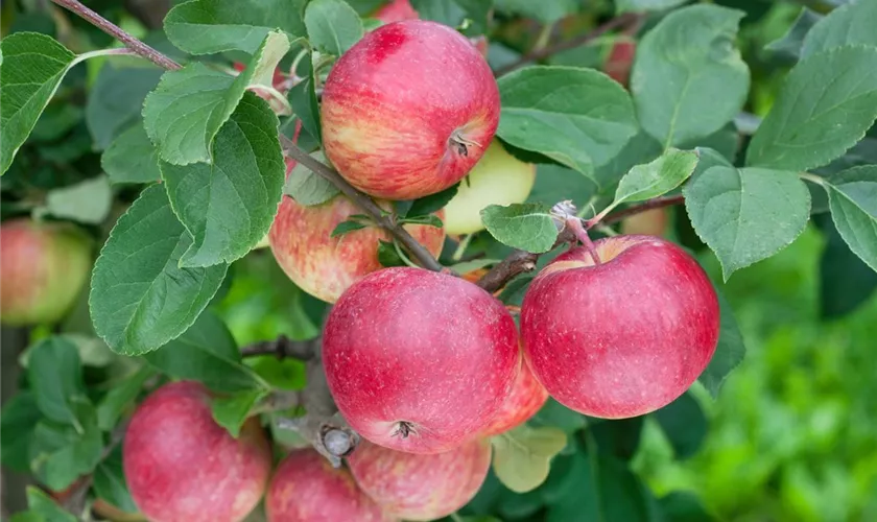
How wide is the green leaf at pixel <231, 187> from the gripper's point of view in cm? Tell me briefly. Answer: The green leaf at pixel <231, 187>: about 4.5 centimeters.
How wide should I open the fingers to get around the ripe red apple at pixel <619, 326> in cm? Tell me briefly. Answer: Around 7.3 centimeters across.
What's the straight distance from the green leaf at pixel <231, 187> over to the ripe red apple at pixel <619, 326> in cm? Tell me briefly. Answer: It's about 15.3 centimeters.
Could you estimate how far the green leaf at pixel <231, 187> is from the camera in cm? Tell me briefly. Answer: That's 54.5 centimeters.
